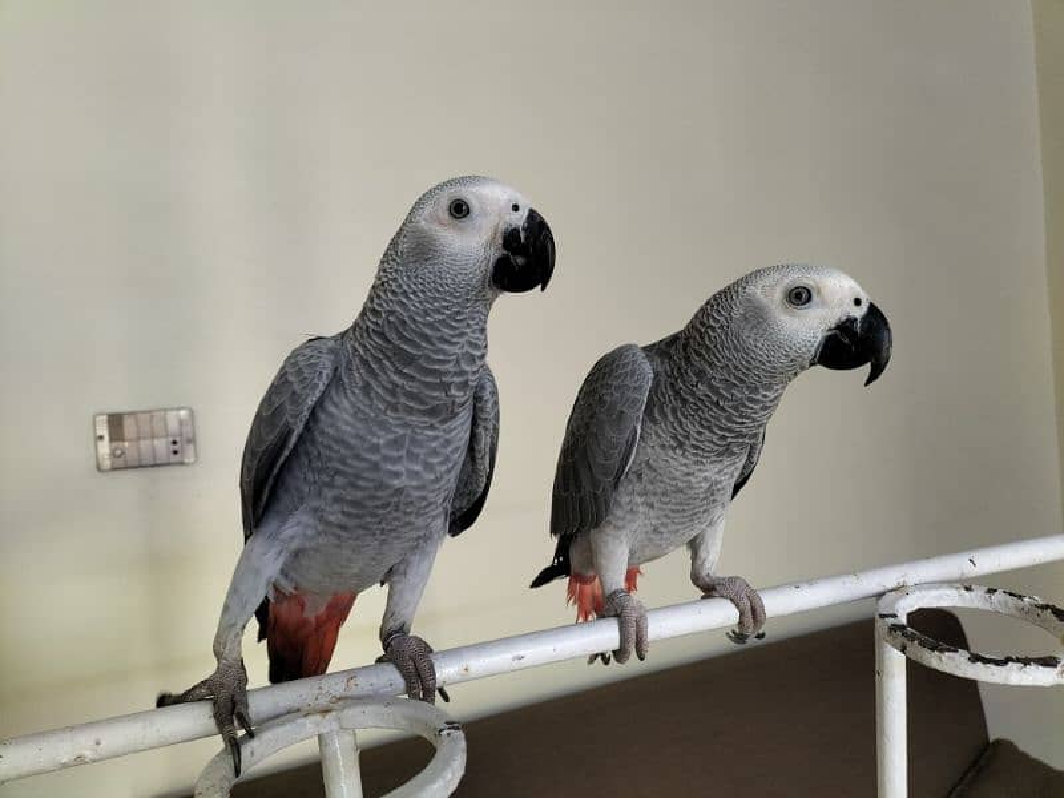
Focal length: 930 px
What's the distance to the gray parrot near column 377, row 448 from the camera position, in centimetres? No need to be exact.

45 centimetres

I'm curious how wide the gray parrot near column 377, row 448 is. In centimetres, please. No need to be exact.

12 centimetres

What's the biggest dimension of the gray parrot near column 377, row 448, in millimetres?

310 millimetres

